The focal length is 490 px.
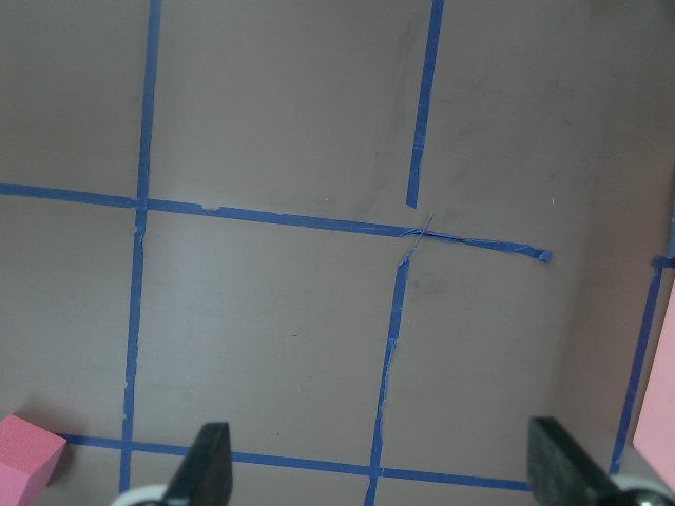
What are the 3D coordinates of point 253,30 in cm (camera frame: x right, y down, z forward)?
(-7.3, -19.4, 42.2)

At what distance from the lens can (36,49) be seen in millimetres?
424

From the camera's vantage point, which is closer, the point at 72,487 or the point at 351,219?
the point at 351,219

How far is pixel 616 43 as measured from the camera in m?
0.424

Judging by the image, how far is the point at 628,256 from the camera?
1.476ft

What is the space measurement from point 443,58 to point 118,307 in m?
0.370

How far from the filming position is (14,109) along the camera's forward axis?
431 mm

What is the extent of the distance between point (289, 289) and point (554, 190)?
0.257 m

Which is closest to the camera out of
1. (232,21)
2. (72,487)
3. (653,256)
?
(232,21)

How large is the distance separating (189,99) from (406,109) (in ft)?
0.627

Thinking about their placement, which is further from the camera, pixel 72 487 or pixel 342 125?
pixel 72 487

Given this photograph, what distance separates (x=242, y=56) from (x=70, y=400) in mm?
359

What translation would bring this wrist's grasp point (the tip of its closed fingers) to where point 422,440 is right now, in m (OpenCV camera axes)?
(0.069, 0.121, 0.313)

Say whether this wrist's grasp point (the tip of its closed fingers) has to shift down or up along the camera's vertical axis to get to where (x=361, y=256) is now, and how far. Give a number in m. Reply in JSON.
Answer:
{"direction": "up", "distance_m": 0.056}

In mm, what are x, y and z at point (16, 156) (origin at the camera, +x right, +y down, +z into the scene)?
(-289, -88, 436)

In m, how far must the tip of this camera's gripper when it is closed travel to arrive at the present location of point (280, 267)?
0.301

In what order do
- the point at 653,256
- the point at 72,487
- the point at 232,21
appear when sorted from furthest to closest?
the point at 72,487
the point at 653,256
the point at 232,21

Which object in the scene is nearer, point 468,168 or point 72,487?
point 468,168

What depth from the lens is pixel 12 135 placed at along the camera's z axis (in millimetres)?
434

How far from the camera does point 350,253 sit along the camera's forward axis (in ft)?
1.473

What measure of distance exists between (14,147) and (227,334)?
254 mm

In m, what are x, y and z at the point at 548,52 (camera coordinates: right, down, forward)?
(0.183, -0.177, 0.425)

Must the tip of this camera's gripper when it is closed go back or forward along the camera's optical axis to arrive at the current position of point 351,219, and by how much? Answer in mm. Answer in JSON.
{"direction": "forward", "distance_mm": 284}

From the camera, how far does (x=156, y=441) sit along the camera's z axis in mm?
473

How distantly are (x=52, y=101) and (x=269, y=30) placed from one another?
20.2 centimetres

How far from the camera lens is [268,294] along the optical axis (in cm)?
45.4

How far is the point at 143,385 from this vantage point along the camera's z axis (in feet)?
1.526
